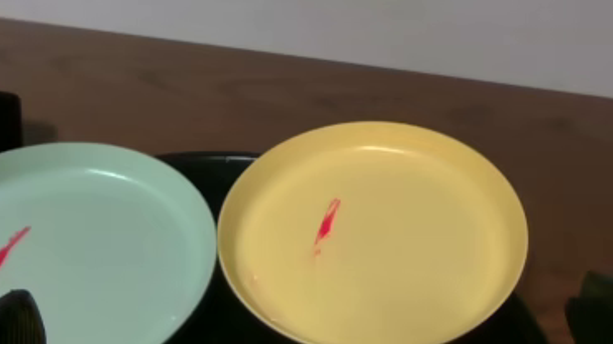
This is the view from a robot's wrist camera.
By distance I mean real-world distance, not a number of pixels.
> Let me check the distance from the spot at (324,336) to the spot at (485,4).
about 412 mm
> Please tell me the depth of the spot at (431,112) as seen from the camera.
about 531 mm
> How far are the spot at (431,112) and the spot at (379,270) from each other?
about 249 mm
